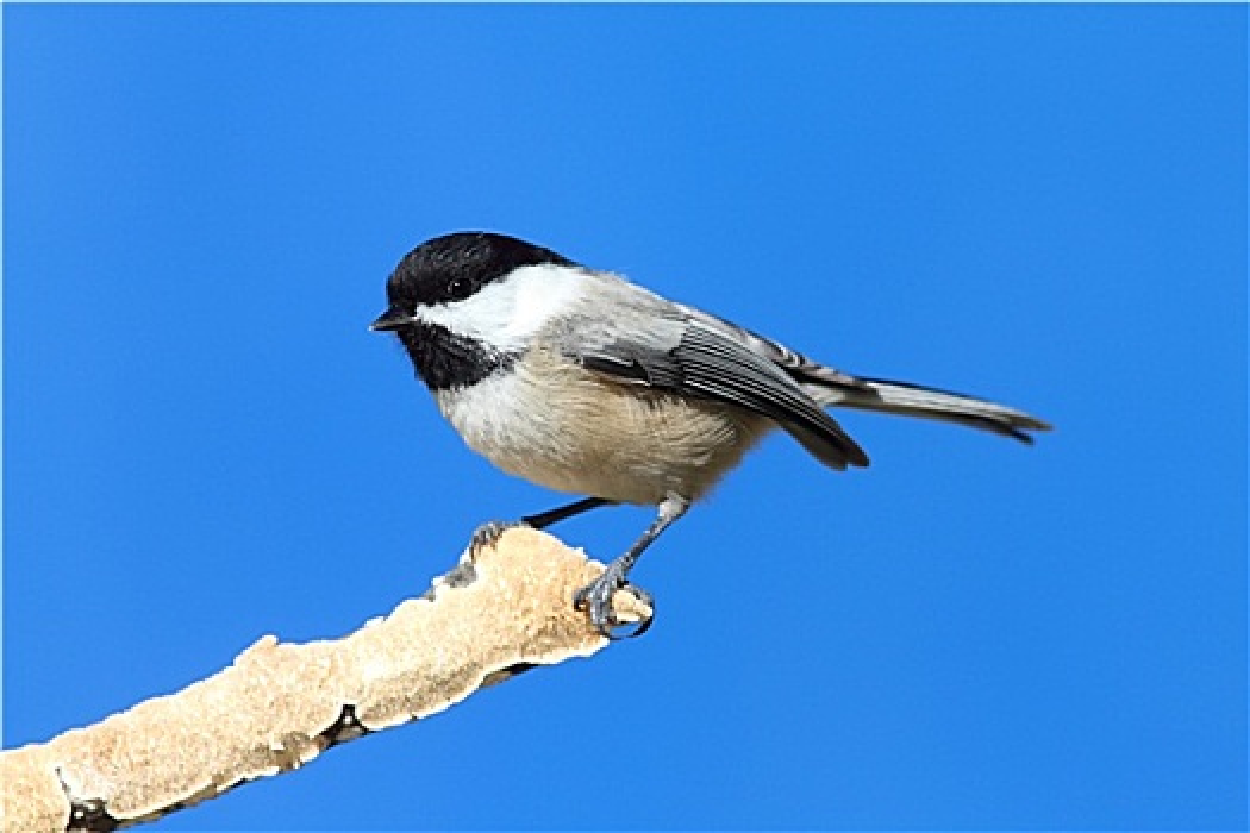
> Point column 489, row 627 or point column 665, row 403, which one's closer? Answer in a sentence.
Between point column 489, row 627 and point column 665, row 403, the nearer to the camera turns out to be point column 489, row 627.
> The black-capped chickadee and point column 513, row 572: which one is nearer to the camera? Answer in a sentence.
Of the black-capped chickadee and point column 513, row 572, nearest the camera position is point column 513, row 572.
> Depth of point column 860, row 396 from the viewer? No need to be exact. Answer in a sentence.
The camera sees point column 860, row 396 at a depth of 0.51 metres.
